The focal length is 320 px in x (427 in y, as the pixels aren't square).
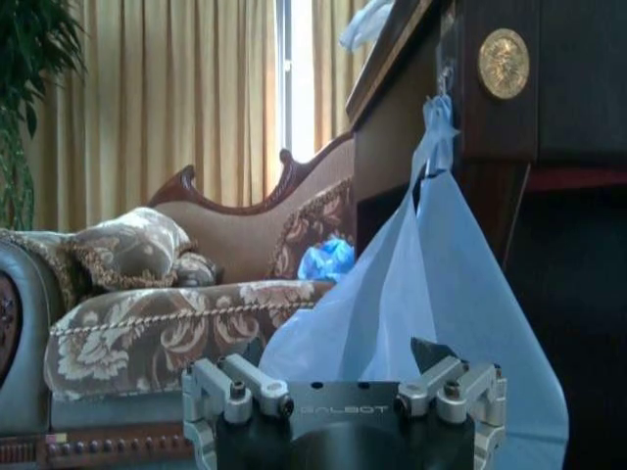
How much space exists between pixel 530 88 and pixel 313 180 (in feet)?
5.705

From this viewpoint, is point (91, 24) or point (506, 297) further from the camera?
point (91, 24)

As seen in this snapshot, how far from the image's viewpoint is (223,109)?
2.574 meters

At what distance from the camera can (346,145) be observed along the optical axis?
2049mm

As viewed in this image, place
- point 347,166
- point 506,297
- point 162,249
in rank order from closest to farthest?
point 506,297, point 162,249, point 347,166

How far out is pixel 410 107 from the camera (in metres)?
0.400

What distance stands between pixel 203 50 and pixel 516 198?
274.4cm

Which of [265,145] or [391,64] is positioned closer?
[391,64]

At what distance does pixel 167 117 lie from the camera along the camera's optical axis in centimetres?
255.3

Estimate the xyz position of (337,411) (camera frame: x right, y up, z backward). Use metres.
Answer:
(0.008, -0.051, -0.128)

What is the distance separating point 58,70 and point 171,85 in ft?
2.373

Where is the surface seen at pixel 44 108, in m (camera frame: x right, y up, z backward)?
(-2.041, 0.748, -2.371)

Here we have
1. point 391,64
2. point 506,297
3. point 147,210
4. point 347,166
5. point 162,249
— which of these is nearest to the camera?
point 506,297

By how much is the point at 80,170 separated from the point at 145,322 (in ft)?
7.200

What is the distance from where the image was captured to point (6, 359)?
0.923 meters

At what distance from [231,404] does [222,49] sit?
9.202 ft

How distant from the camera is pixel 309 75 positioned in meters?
2.660

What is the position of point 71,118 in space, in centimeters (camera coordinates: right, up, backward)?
(-191.8, 71.5, -246.7)

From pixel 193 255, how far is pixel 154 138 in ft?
4.337

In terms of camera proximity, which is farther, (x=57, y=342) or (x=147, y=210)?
(x=147, y=210)

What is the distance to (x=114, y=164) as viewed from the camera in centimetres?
254.5

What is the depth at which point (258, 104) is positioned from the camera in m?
2.576

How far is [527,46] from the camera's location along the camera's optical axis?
27.0cm
